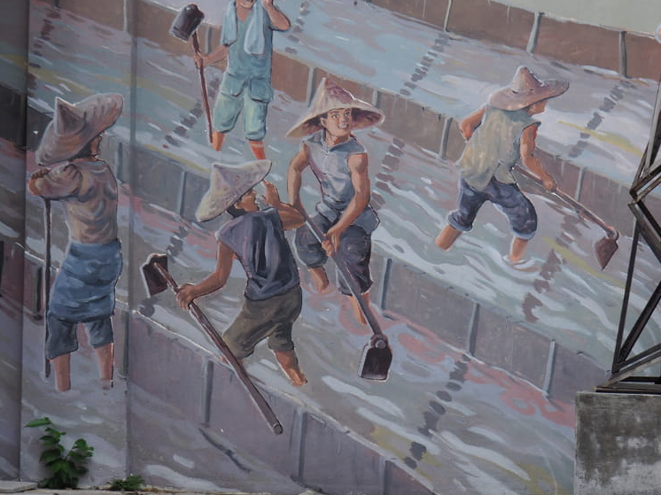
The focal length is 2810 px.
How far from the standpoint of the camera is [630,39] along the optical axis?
17918 millimetres

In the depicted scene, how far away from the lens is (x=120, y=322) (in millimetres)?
19087

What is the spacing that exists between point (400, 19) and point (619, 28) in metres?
1.49

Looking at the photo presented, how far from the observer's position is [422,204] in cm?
1844

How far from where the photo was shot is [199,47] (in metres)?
19.0

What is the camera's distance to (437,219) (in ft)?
60.4

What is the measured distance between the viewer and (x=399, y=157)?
1850 centimetres

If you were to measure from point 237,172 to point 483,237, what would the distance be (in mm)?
1798

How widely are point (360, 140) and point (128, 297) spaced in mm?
1941

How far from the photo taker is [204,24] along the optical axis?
18968 millimetres

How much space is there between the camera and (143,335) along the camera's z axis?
1912cm

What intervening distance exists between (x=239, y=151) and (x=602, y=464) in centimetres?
365

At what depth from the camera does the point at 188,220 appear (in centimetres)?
1901

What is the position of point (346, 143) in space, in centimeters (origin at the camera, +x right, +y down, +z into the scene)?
(10, -69, 1862)

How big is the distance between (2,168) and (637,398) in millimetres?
5136

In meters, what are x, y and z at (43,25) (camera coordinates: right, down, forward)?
(-1.96, -1.52, 19.17)

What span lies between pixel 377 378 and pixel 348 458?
58cm

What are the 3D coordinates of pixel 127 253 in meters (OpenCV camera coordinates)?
(-1.38, 0.04, 19.04)
